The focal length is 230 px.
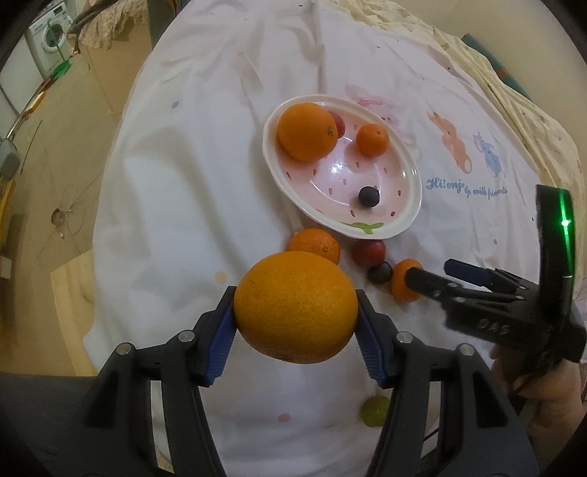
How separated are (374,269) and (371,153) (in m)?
0.143

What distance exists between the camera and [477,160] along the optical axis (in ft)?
1.099

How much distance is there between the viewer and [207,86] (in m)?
0.212

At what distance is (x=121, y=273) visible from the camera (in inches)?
5.77

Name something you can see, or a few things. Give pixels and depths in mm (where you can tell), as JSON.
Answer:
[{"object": "washing machine", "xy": [50, 37]}, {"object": "red tomato", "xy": [338, 123]}, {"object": "dark grape", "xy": [369, 196], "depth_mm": 231}, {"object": "mandarin", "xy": [372, 139], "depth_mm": 243}, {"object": "pink oval plate", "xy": [404, 161], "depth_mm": 264}]

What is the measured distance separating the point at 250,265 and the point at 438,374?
15.3 cm

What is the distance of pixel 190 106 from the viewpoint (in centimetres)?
18.6

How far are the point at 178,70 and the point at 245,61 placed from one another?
9.9 cm

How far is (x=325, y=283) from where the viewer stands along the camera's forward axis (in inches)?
3.63

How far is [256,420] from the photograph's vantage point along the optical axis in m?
0.129

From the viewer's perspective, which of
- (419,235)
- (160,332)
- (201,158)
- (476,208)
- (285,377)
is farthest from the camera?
(476,208)

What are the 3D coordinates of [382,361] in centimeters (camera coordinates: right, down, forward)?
(3.0, 4.3, 6.5)

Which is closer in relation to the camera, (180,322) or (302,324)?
(302,324)

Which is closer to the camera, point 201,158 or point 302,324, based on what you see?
point 302,324

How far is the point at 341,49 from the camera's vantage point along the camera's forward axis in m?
0.337

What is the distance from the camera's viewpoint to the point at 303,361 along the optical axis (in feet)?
0.300

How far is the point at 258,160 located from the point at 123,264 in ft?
0.525

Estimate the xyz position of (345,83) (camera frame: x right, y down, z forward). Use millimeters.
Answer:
(83, -250, 305)
